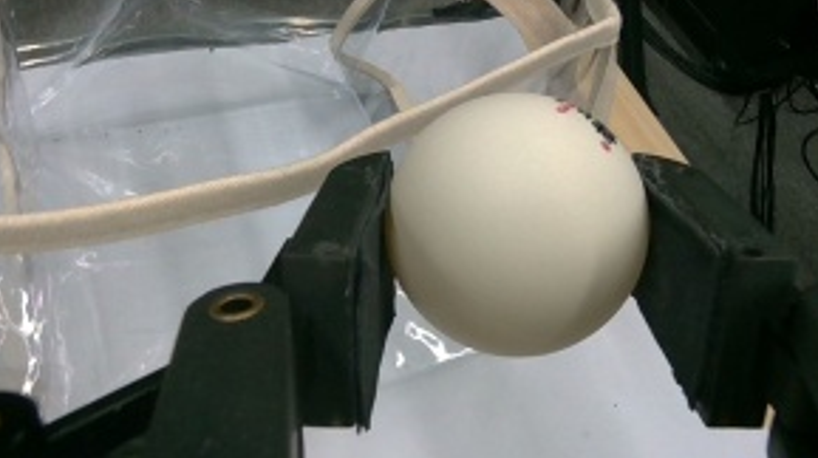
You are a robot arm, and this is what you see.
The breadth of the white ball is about 37 millimetres.
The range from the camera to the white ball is 83 millimetres.
